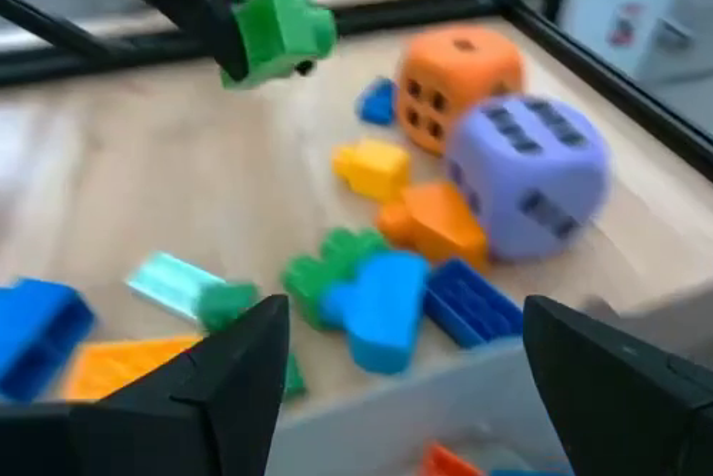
Question: Determine the left-right offset of the orange die at (463, 67) from the fingertips. Report lengths in cm. A rough figure will do. Number only. Positive means right.
Answer: 6

Question: which direction should the robot hand go, and how much, to face the blue block at (2, 356) straight on
Report lengths in cm. A rough figure will do. Number only. Count right and down as positive.
Answer: (-20, 9)

Question: Along the approach axis, how far is the blue block at (2, 356) ahead of the jaws (cm)? A rough figure will do. Number only.
Answer: 10

Question: Robot self-check: advance 40 centimetres in gripper direction; still short of the yellow block at (370, 162)?
Answer: no

Question: How far does the TCP still need to travel forward to reach the level of the orange die at (463, 67) (cm)? A rough figure will do. Number only.
Answer: 27

